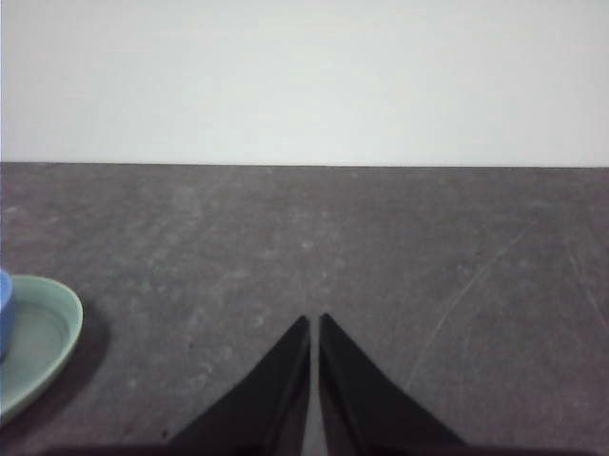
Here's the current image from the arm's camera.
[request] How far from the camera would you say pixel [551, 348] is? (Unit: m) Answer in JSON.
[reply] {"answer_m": 0.336}
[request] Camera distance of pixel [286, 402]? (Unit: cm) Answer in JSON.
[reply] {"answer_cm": 8.2}
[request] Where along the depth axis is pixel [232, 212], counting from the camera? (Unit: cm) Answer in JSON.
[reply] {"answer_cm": 56.9}
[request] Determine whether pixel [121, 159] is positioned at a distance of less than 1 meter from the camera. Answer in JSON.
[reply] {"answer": true}
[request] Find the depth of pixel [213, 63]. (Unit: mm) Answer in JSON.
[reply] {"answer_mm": 664}
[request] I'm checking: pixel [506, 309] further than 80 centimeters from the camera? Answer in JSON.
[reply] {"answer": false}
